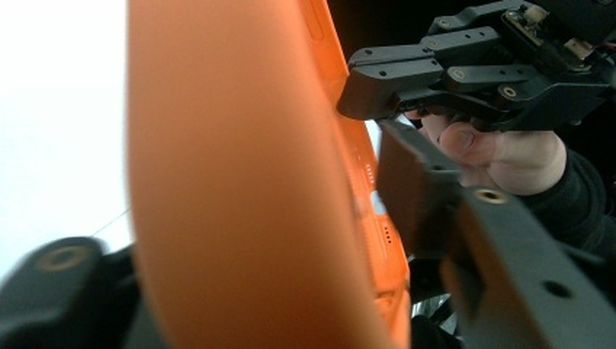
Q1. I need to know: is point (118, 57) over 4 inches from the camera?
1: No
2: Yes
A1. 2: Yes

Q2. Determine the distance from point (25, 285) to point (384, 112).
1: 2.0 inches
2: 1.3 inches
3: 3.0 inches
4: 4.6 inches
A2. 4: 4.6 inches

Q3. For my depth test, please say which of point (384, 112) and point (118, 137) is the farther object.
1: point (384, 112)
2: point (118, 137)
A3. 2: point (118, 137)

